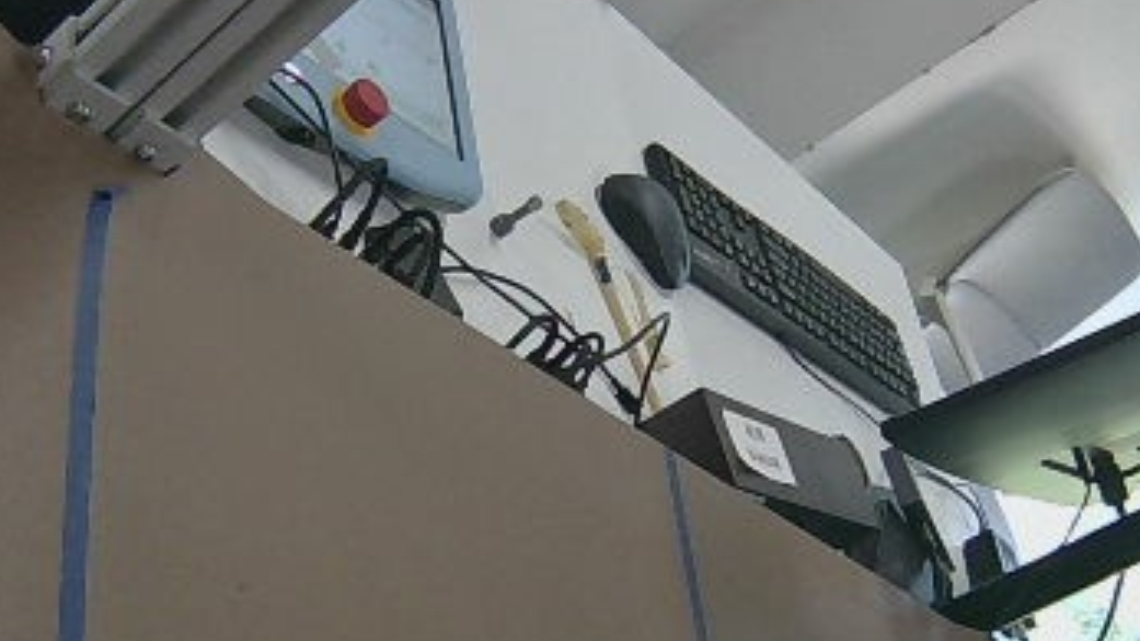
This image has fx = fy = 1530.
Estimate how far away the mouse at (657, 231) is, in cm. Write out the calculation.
Physical size: about 10.1 cm
Endpoints: (615, 175), (688, 273)
Size in pixels = sqrt((688 - 615)^2 + (273 - 175)^2) = 122 px
Distance = focal length * physical size / size in pixels = 1530 * 10.1 / 122 = 126.7 cm
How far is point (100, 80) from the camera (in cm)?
60.3
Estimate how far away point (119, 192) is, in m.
0.62
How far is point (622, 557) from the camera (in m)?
0.81
